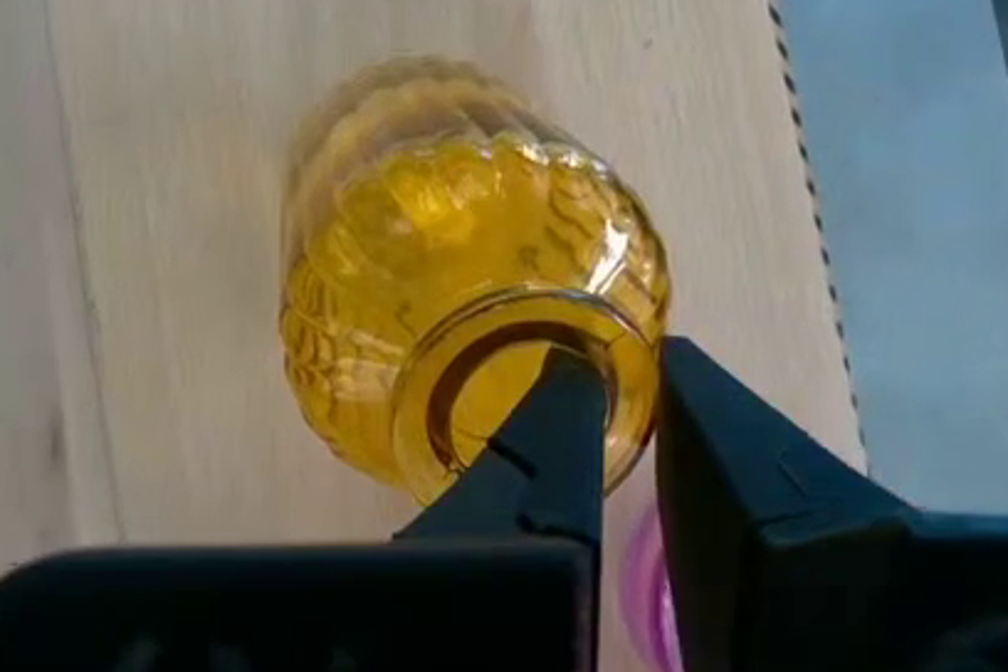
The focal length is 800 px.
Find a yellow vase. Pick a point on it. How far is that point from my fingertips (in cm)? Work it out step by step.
Where the fingertips would meet: at (626, 377), depth ≈ 10.9 cm
Yellow vase: at (473, 248), depth ≈ 10.6 cm
Forward = object depth - fingertip depth = 10.6 - 10.9 = -0.3 cm
Right of the fingertips ≈ -2.0 cm
Down from the fingertips ≈ -1.8 cm
Straight-line distance = √(forward² + right² + down²) = √((-0.3)² + (-2.0)² + (-1.8)²) = 2.7 cm
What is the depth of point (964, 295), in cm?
151.2
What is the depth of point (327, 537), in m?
0.188
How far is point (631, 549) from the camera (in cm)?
20.8
